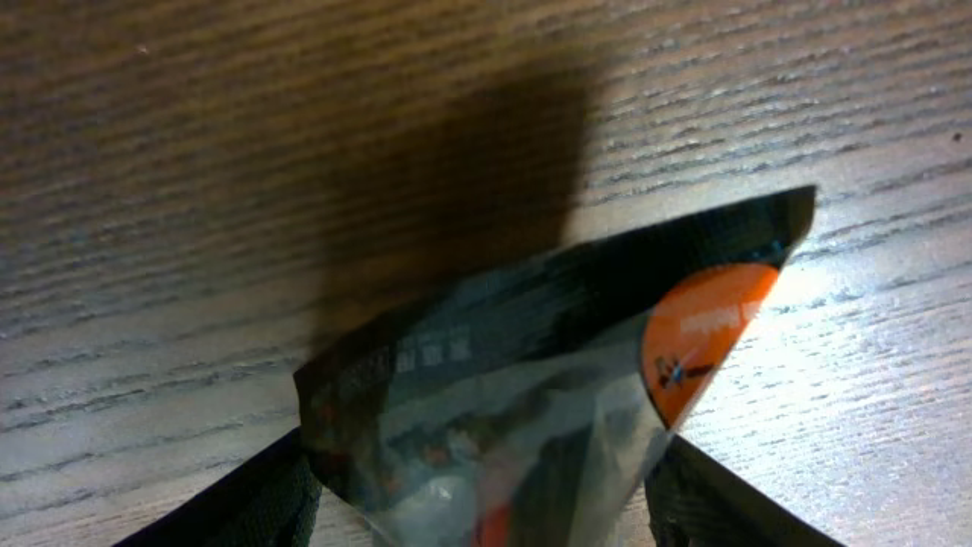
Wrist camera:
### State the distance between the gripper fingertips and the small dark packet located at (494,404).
Roughly 2.4 cm

